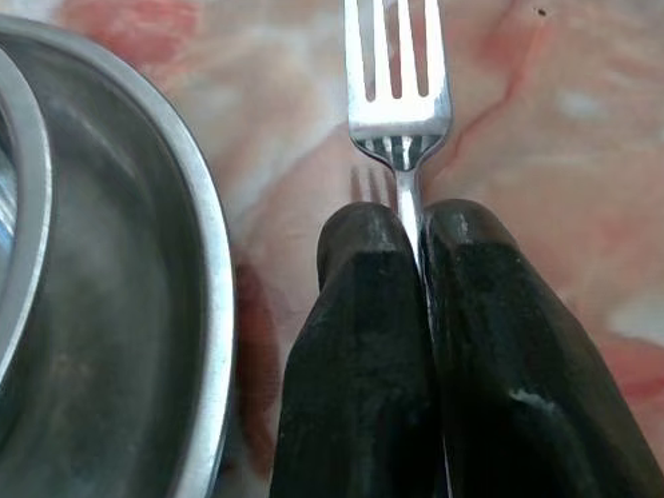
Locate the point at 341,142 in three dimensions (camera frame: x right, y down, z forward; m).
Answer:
(0.002, -0.030, 0.150)

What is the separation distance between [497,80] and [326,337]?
0.121 metres

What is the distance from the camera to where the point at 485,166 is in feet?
0.474

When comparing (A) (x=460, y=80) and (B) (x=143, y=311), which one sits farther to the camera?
(A) (x=460, y=80)

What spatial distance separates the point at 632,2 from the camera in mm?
172

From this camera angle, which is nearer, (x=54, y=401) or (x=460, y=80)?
(x=54, y=401)

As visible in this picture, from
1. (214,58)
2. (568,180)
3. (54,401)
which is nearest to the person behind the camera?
(54,401)

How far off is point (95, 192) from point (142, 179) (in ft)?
0.060

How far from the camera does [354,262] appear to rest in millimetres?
78

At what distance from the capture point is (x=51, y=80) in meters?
0.137

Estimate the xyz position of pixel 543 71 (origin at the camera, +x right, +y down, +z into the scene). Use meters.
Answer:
(0.063, -0.053, 0.159)

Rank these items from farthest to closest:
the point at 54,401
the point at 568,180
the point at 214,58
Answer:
1. the point at 214,58
2. the point at 568,180
3. the point at 54,401

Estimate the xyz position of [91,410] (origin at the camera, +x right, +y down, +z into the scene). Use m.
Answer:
(-0.051, 0.034, 0.116)

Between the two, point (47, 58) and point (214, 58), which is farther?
point (214, 58)

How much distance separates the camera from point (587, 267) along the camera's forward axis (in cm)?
13.0

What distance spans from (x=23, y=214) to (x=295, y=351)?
0.164 ft

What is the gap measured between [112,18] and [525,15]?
139 millimetres

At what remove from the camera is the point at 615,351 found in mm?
121

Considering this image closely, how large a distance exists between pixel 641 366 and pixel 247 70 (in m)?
0.133

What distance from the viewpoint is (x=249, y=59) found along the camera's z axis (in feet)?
0.553

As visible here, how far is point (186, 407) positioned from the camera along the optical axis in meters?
0.094

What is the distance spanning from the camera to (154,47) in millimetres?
174

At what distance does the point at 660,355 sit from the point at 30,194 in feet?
0.422
